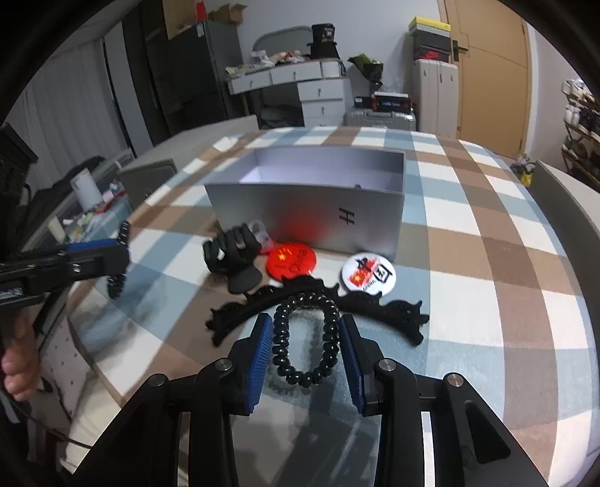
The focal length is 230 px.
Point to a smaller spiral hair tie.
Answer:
[306,339]

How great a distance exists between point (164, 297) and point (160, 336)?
0.045m

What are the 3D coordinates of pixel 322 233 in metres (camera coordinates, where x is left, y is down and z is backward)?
(-0.013, -0.022, -0.193)

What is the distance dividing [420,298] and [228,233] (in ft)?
0.500

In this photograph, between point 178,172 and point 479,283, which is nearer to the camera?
point 479,283

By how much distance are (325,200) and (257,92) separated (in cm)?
225.5

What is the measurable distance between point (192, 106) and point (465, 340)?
2.454 meters

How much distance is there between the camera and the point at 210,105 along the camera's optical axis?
62.95 inches

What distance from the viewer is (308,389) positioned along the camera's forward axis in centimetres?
12.3

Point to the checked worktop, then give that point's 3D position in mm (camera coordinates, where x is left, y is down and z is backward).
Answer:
(488, 284), at (-154, 21, -151)

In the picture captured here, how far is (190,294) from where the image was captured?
0.619ft

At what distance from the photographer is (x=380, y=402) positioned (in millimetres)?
63

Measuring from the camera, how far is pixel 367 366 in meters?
0.077

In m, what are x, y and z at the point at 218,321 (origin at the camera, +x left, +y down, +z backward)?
(0.064, 0.044, -0.154)

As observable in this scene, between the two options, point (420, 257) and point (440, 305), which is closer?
point (440, 305)

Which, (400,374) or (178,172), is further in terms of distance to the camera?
(178,172)

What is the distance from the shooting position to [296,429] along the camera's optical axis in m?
0.105

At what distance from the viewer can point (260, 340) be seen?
0.094 metres

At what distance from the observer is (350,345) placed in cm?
9.2
